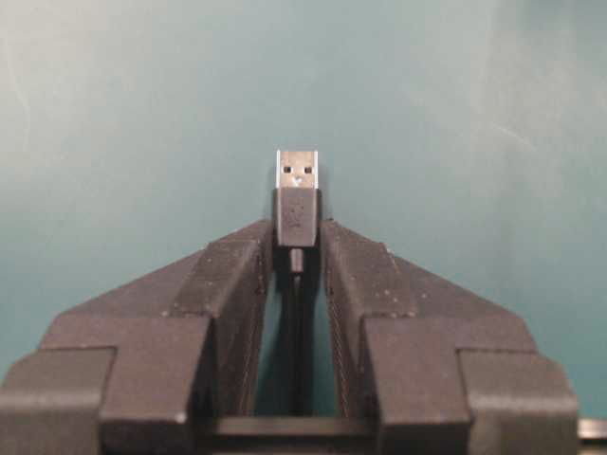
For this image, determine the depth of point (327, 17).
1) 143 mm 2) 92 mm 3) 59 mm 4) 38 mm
1
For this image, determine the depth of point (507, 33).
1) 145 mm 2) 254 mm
1
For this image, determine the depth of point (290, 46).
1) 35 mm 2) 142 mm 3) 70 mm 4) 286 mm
2
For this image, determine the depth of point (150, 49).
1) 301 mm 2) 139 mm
2
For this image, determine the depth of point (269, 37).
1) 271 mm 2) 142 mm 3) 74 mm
2
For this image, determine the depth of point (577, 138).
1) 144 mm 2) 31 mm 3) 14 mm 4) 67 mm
1
